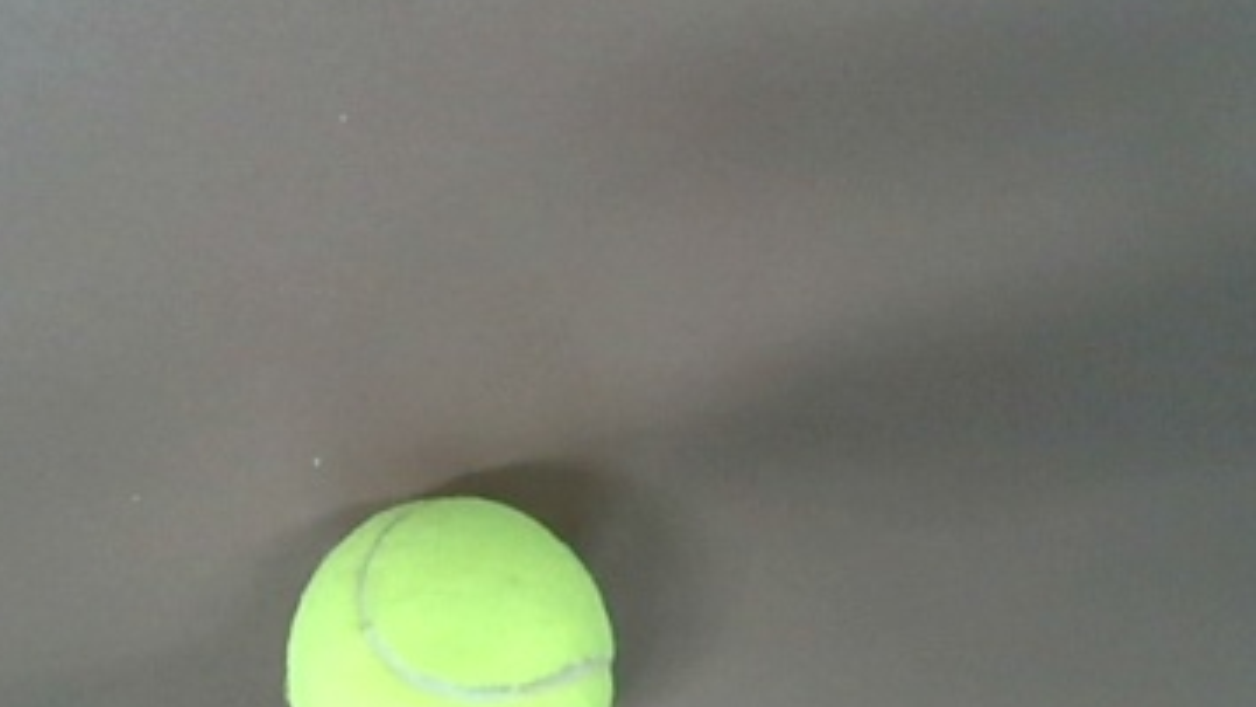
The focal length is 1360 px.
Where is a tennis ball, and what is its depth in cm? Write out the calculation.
Location: (453, 631)
Opposite edges: (288, 666), (610, 666)
Size in the image = 610 - 288 = 322 px
True size: about 5.8 cm
Distance from the camera = focal length * true size / size in the image = 1360 * 5.8 / 322 = 24.5 cm
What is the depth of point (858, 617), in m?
0.300
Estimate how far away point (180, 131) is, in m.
0.275
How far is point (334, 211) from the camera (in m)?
0.279
